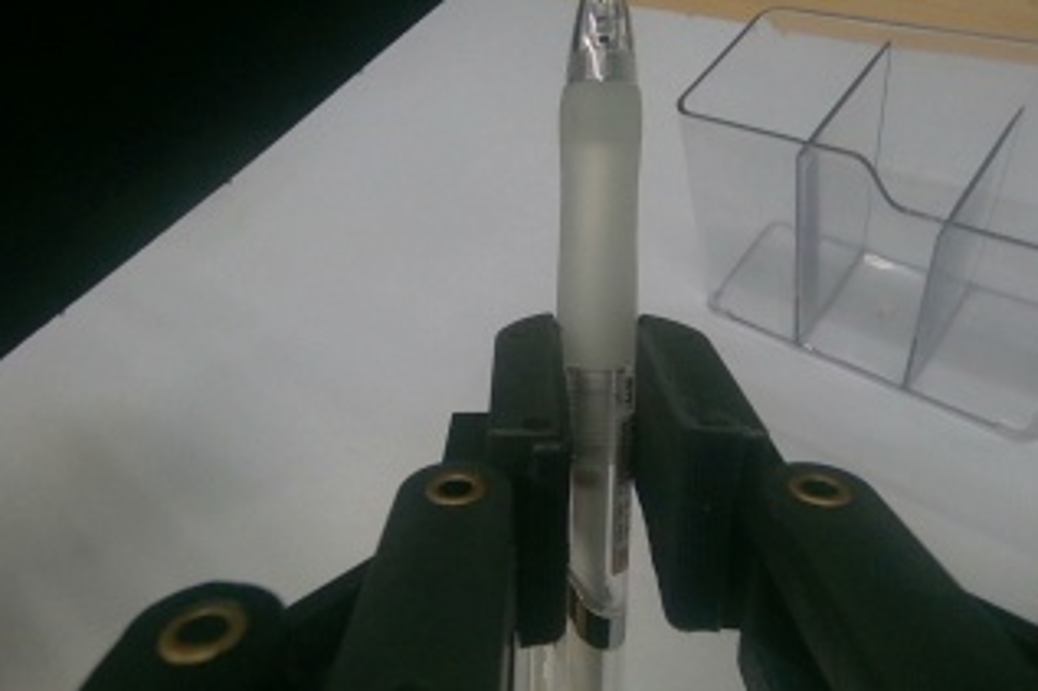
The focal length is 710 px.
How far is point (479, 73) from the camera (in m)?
0.470
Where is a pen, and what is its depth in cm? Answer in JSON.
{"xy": [600, 106], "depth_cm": 8.0}
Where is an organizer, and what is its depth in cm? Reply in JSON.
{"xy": [938, 171], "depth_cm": 23.8}
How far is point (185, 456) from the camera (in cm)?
32.7
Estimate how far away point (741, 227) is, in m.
0.247
